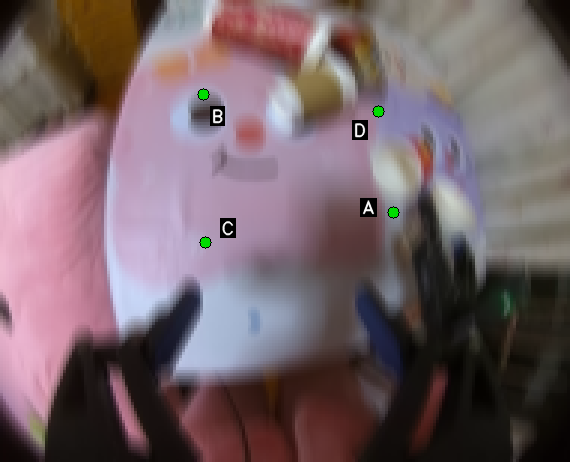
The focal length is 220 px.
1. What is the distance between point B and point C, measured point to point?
19.4 cm.
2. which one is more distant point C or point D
Point D.
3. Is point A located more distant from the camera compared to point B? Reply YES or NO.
YES.
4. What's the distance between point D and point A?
17.9 cm.
